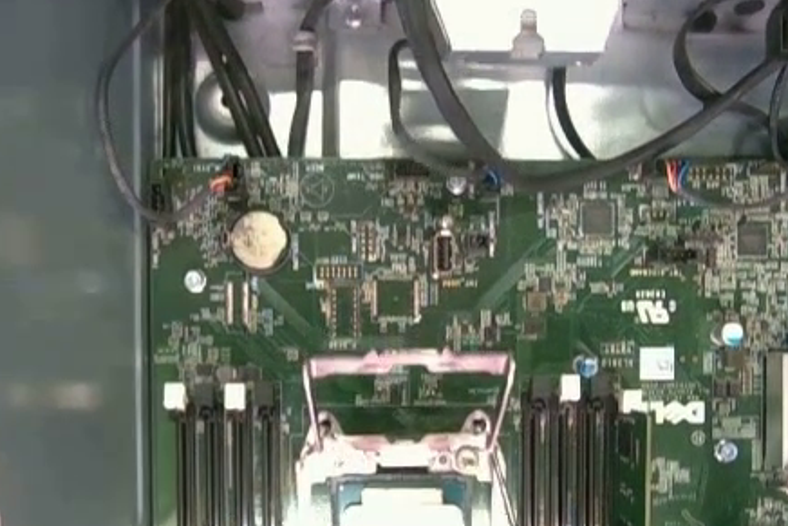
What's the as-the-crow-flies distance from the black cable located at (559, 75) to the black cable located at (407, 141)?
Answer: about 0.064 m
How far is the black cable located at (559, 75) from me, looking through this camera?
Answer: about 0.268 m
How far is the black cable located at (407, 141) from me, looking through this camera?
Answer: about 0.259 m
